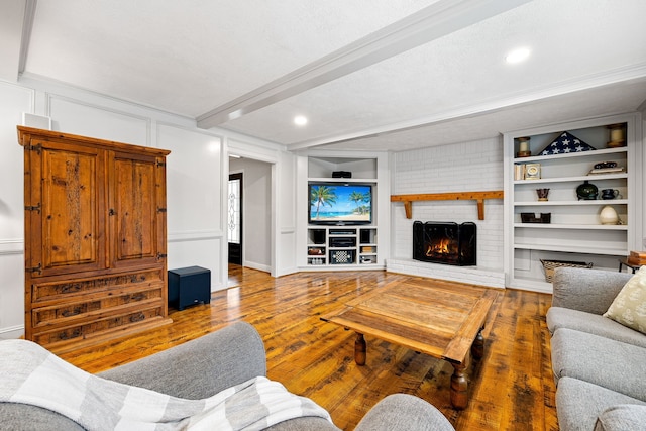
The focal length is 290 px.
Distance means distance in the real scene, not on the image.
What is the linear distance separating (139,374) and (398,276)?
4.56m

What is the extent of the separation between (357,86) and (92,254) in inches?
116

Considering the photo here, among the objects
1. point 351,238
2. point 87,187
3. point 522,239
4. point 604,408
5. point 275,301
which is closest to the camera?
point 604,408

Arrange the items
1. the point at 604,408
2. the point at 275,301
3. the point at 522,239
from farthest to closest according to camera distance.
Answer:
the point at 522,239
the point at 275,301
the point at 604,408

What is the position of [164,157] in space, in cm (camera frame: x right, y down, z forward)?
(-169, -61, 303)

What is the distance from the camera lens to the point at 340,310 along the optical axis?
2.24 m

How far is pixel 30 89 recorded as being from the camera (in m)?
2.67

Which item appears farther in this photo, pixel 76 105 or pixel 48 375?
pixel 76 105

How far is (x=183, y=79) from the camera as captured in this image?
107 inches

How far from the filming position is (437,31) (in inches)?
73.5

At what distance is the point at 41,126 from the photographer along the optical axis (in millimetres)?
2660

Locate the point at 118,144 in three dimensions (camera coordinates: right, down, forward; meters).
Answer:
(-1.93, -0.67, 2.70)

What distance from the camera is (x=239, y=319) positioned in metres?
3.01

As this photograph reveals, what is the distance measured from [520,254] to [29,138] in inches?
233

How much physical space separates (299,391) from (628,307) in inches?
83.3

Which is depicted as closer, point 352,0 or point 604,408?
point 604,408

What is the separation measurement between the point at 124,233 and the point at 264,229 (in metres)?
2.93

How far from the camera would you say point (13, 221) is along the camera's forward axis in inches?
102

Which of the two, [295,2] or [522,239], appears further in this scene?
[522,239]

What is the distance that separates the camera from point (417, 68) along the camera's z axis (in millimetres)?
2494

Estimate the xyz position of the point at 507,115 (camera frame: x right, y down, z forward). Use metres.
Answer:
(2.28, -1.24, 3.54)

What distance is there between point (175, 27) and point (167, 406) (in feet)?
7.37

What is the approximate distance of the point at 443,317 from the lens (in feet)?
6.73
